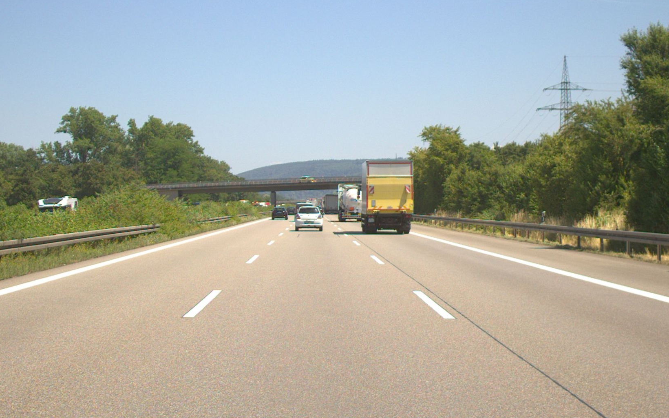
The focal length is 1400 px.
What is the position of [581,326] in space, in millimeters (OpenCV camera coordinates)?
(3141, 1481, 17751)

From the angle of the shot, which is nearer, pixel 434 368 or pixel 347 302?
pixel 434 368

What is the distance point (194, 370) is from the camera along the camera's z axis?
12.8 meters

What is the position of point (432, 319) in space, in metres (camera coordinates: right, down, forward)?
(1.30, 1.46, 18.48)

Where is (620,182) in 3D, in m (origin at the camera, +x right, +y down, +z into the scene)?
(12.86, -1.19, 62.93)

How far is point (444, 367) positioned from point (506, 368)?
2.03 feet

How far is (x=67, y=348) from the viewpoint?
14546mm

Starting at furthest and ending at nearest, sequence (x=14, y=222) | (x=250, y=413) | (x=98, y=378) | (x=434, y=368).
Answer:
(x=14, y=222), (x=434, y=368), (x=98, y=378), (x=250, y=413)

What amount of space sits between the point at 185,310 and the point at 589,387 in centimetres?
908

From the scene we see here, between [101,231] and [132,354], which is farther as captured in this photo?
[101,231]

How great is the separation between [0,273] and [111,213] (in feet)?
78.5

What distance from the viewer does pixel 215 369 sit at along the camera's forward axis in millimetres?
12838

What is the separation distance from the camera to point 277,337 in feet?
52.5

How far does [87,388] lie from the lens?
1153 cm

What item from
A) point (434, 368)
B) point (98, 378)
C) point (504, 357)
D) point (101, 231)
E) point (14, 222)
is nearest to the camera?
point (98, 378)

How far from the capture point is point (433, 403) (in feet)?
35.2

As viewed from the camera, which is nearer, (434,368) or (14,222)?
(434,368)

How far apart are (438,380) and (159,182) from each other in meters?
52.6

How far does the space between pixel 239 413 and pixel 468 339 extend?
6073 mm

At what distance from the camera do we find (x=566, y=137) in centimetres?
7459

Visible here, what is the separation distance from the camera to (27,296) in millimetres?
22675

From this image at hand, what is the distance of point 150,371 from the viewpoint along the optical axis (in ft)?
41.9

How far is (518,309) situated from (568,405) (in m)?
9.60
